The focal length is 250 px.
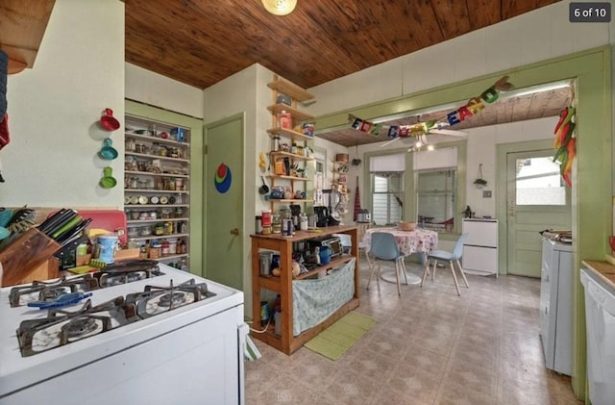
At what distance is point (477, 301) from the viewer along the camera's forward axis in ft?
9.98

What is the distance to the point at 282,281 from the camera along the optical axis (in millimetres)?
2064

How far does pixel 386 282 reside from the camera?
375 centimetres

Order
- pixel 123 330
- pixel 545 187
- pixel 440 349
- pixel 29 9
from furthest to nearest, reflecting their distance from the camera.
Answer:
pixel 545 187 → pixel 440 349 → pixel 29 9 → pixel 123 330

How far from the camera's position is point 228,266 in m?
2.73

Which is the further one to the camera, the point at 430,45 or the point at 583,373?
the point at 430,45

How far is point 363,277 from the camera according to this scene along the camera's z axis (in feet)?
13.1

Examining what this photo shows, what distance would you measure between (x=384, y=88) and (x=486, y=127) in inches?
114

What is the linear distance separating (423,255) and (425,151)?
202 centimetres

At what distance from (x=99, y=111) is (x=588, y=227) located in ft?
10.3

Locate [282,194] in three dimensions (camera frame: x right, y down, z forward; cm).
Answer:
(-25, -8, 255)

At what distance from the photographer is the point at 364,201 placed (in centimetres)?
562

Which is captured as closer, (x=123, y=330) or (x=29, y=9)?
(x=123, y=330)

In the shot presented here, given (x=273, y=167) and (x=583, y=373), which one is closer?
(x=583, y=373)

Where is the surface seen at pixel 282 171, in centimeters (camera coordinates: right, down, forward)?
(-24, -31, 253)

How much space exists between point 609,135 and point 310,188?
236 centimetres

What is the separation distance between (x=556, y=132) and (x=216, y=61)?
2.89m

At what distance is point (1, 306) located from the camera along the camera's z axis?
80 centimetres

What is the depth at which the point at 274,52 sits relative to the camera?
7.47ft

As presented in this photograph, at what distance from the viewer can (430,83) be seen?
2.20m

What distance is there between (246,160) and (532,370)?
112 inches

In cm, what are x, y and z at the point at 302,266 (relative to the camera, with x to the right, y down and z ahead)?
(-5, 58, 228)

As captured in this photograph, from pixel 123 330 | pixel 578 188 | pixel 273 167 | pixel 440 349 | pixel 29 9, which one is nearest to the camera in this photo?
pixel 123 330
